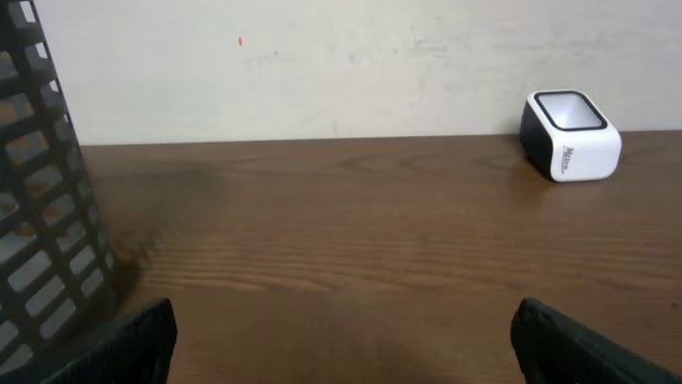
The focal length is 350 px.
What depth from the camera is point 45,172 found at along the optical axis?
0.22 meters

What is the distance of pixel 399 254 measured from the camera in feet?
1.18

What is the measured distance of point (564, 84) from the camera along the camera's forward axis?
549mm

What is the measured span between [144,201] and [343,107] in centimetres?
33.3

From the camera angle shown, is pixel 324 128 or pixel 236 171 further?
pixel 324 128

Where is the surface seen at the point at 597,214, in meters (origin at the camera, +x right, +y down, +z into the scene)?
(0.293, 0.026, 0.397)

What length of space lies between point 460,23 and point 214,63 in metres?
0.39

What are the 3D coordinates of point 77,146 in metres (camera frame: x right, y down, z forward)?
(-0.190, -0.033, 0.251)

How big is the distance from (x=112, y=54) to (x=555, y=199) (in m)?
0.69

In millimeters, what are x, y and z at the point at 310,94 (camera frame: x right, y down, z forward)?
(-50, -161, 583)

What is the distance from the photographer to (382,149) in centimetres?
57.3

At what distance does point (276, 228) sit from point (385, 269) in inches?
5.47

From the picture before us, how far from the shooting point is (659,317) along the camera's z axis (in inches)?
11.00

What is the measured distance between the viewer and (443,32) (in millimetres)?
520

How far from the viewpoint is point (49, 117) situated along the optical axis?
0.733 ft

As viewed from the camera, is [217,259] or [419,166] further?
[419,166]

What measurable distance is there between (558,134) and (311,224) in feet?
1.07

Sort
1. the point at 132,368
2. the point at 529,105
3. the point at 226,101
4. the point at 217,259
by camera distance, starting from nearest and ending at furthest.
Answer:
the point at 132,368 → the point at 217,259 → the point at 529,105 → the point at 226,101

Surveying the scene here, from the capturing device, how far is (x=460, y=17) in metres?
0.51

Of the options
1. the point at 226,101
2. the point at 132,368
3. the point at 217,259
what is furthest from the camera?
the point at 226,101

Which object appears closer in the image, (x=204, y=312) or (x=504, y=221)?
(x=204, y=312)

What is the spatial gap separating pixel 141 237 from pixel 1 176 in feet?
0.73

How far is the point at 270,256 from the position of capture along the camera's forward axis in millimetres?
365
